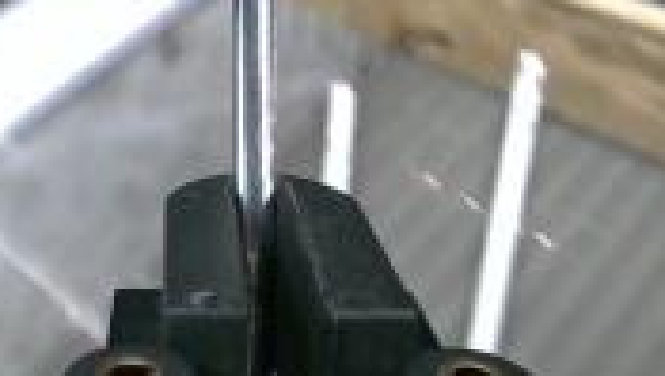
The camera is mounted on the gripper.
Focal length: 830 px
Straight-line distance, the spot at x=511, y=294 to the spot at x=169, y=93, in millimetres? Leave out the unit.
106
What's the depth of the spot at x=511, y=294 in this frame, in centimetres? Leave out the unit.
23.5
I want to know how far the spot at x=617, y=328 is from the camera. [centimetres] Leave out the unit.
22.9
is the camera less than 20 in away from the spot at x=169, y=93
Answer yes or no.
yes
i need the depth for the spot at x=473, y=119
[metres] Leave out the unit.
0.277
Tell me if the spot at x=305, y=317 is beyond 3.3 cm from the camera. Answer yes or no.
yes
